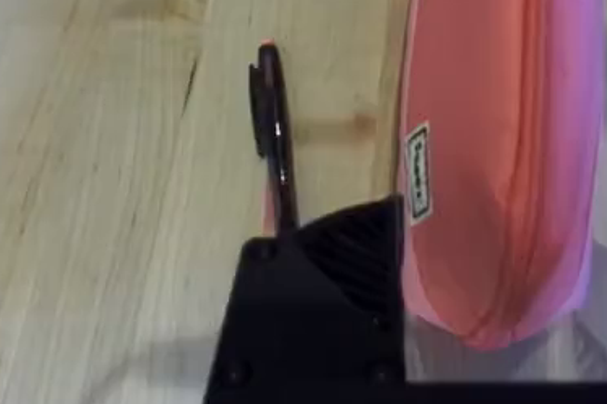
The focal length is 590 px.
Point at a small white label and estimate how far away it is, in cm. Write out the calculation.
Location: (417, 141)
Edge pixels: (417, 127), (421, 221)
Span in pixels = √((421 - 417)² + (221 - 127)²) = 94 px
Physical span ≈ 3.8 cm
Depth = focal length × physical span / span in pixels = 590 × 3.8 / 94 = 23.9 cm
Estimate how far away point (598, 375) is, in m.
0.247
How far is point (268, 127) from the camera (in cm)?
27.1
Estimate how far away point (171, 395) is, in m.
0.236
